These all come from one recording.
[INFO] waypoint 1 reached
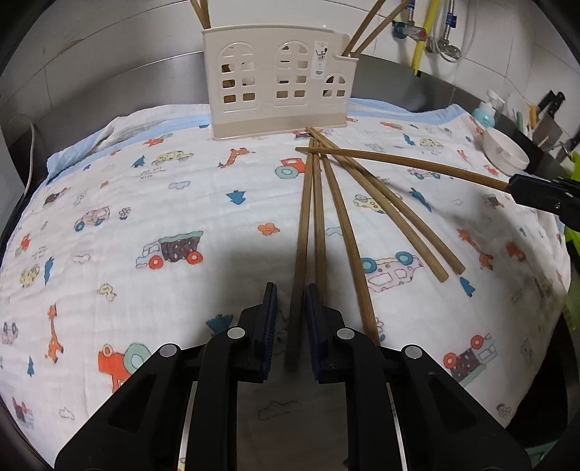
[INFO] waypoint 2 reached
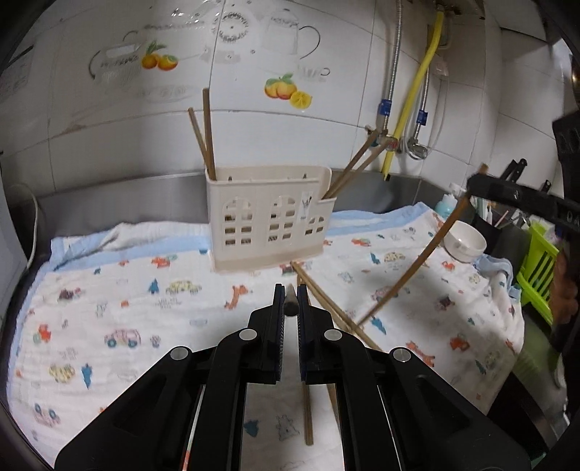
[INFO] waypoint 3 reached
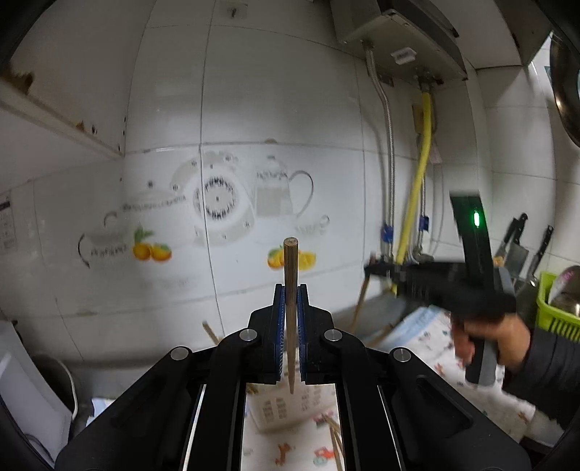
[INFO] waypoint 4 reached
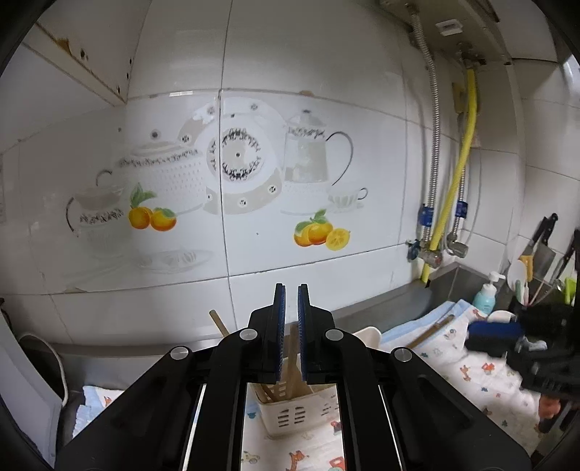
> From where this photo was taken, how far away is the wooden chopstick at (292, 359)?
25.8 cm.
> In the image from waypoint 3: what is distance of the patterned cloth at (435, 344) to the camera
44.8 cm.
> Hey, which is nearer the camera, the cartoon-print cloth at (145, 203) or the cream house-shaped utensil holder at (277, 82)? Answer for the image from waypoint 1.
The cartoon-print cloth.
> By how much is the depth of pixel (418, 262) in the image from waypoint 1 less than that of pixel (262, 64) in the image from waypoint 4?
8.4 cm.
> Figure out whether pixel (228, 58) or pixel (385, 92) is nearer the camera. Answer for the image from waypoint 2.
Pixel (228, 58).
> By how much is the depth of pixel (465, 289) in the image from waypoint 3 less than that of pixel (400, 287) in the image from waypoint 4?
32.8 cm.
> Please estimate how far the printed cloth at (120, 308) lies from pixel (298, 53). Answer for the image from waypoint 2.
50.9 cm.
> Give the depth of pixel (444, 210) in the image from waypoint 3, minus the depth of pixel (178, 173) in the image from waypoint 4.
33.9 cm.
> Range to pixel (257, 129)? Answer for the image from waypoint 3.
33.8 cm.
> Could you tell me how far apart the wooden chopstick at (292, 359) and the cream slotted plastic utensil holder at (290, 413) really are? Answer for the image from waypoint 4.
7.6 cm.
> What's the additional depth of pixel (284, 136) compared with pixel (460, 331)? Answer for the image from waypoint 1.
14.7 cm.
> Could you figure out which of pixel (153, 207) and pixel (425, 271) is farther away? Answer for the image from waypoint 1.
Pixel (153, 207).
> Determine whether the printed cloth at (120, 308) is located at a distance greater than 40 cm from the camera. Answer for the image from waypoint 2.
No.
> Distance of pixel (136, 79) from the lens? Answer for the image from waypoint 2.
22.8 cm.
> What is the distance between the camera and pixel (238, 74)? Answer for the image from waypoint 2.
30.5 cm.
